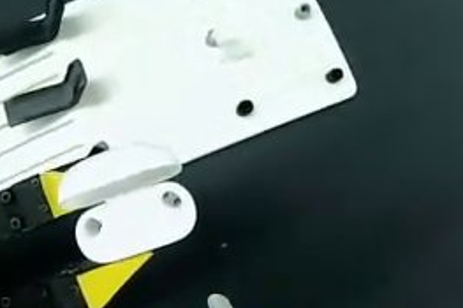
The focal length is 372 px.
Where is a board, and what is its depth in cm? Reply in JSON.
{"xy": [208, 18], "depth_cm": 27.5}
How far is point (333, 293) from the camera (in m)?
0.288
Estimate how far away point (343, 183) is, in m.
0.290
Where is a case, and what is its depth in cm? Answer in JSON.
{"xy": [134, 226], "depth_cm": 14.2}
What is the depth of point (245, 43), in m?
0.277
